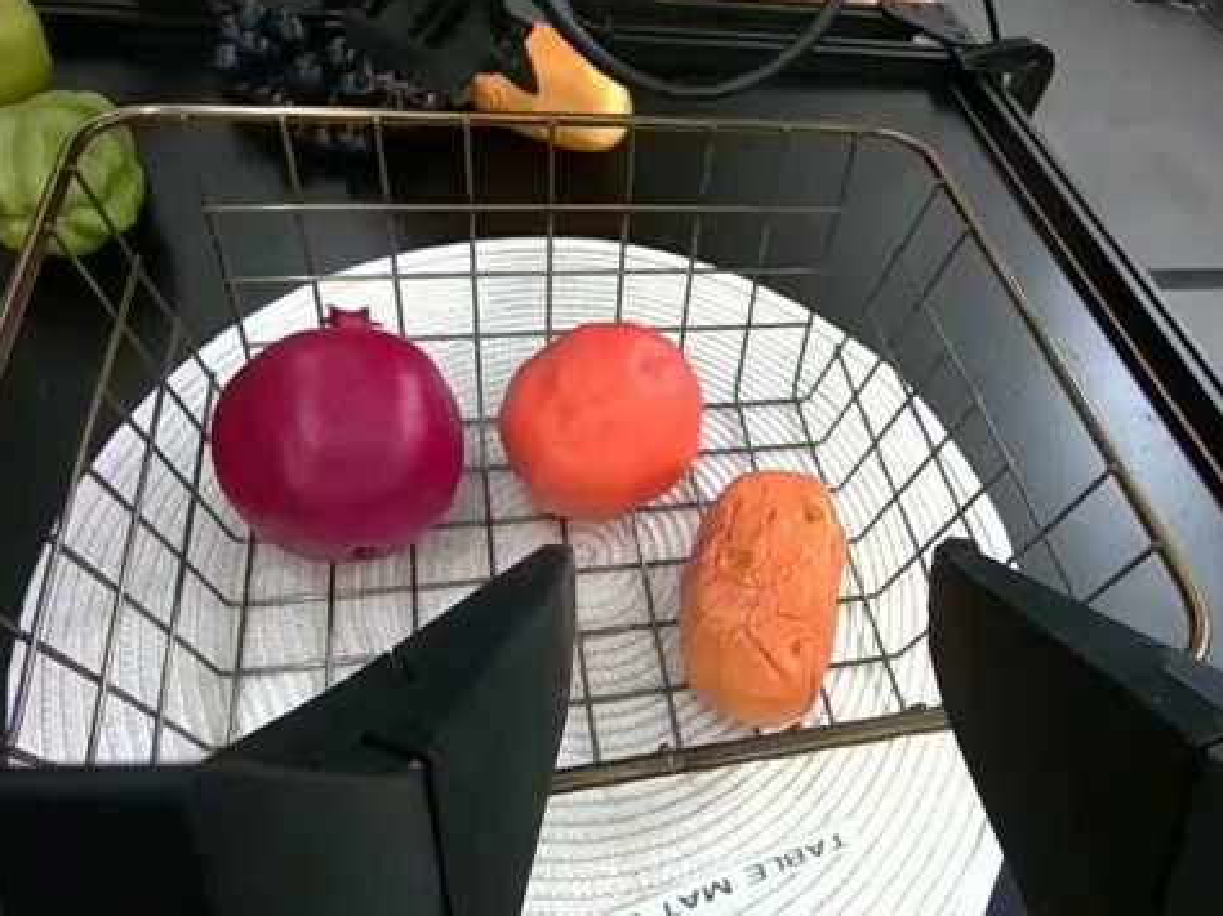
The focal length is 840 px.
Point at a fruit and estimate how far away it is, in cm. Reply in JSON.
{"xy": [339, 450], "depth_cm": 26.2}
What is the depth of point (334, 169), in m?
0.437
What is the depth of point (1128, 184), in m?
2.169
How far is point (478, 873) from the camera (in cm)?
7.0
